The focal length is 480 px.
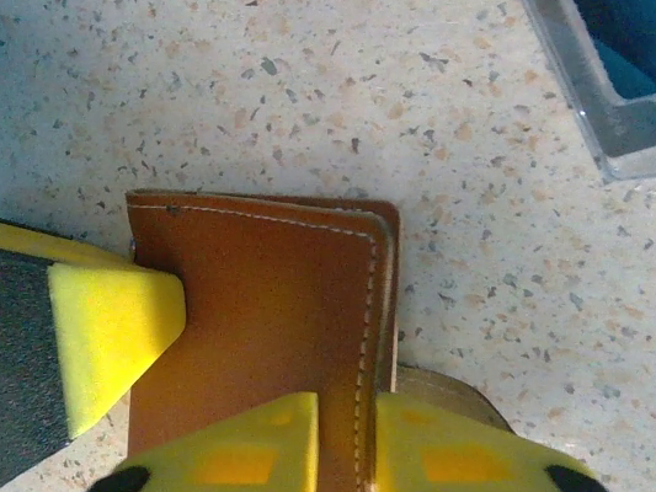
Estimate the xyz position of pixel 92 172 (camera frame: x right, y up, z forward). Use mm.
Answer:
(-68, 21, 138)

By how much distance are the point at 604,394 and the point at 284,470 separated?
3.30 inches

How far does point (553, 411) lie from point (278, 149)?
0.09 meters

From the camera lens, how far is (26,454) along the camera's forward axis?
9.0 cm

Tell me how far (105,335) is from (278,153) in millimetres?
58

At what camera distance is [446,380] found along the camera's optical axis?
11.8cm

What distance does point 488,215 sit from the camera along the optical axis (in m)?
0.11

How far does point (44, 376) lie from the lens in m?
0.09

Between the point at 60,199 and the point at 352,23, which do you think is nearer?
the point at 352,23

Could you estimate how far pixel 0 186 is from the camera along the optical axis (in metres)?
0.15

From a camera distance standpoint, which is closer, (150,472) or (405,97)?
(150,472)

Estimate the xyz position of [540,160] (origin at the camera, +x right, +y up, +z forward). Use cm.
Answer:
(4.8, 1.9, 10.6)

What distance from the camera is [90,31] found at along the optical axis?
0.13 m

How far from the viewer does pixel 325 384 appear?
0.364 feet

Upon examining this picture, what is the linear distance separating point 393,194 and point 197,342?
0.205 feet

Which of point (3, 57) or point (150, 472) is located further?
point (3, 57)

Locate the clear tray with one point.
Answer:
(604, 122)

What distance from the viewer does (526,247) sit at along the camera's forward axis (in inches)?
4.32
